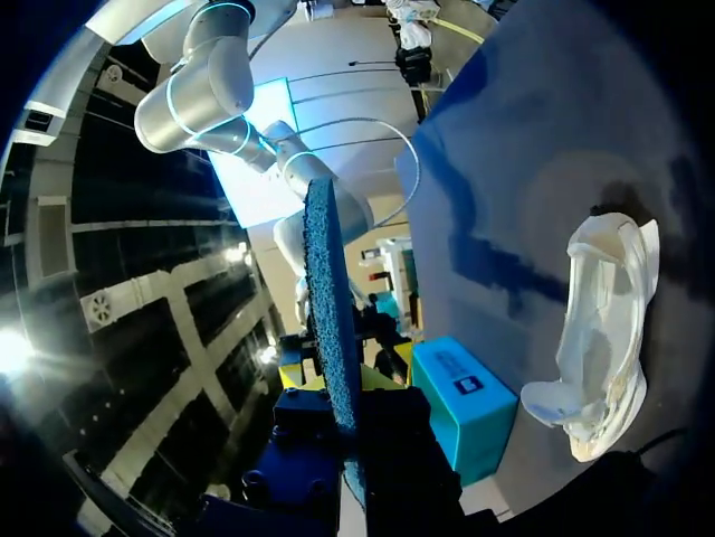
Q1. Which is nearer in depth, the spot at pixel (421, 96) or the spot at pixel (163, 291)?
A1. The spot at pixel (421, 96)

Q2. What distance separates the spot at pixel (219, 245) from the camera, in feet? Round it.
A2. 16 feet

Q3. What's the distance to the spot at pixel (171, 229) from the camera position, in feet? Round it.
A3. 11 feet

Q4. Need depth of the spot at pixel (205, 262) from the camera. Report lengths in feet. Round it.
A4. 14 feet

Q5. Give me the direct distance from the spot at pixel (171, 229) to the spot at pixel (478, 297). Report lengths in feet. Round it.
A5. 16 feet

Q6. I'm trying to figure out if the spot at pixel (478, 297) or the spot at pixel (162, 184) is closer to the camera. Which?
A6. The spot at pixel (478, 297)

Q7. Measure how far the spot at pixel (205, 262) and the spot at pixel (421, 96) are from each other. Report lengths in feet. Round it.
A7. 16 feet

